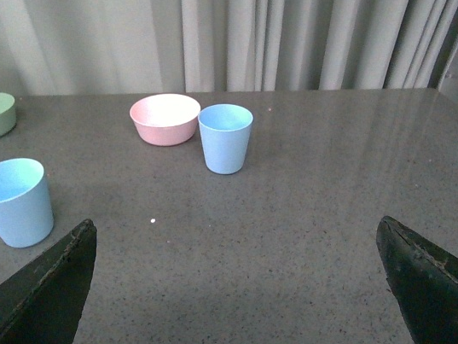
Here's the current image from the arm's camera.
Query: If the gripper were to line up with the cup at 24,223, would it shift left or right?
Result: I'd say left.
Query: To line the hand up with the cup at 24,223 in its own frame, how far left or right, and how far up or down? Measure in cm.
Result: Move the gripper 20.8 centimeters left and 18.2 centimeters down.
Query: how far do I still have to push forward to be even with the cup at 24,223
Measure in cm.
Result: Around 20.2 centimeters forward.
